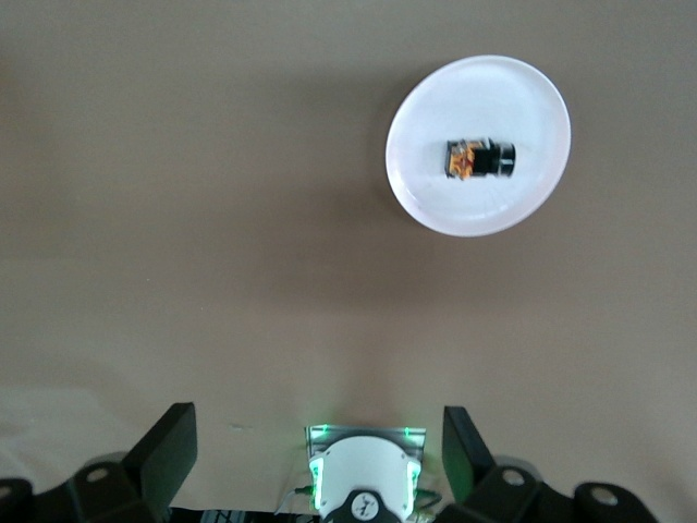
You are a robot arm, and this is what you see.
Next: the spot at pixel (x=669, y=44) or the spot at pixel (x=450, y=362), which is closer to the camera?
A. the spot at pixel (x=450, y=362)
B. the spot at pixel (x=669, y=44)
B
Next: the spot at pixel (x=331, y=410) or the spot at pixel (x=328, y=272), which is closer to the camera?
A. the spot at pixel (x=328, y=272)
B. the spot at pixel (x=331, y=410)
A
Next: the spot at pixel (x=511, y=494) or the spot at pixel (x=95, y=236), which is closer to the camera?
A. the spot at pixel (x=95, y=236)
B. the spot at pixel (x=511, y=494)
B
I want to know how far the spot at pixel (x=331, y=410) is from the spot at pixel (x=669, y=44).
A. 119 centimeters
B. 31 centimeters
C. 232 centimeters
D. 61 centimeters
D
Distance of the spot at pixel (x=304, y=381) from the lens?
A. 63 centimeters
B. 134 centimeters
A
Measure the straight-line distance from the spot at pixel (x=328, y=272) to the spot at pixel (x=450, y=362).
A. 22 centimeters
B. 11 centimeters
A
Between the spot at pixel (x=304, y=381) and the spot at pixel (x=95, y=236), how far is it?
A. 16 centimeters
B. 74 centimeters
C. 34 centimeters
C
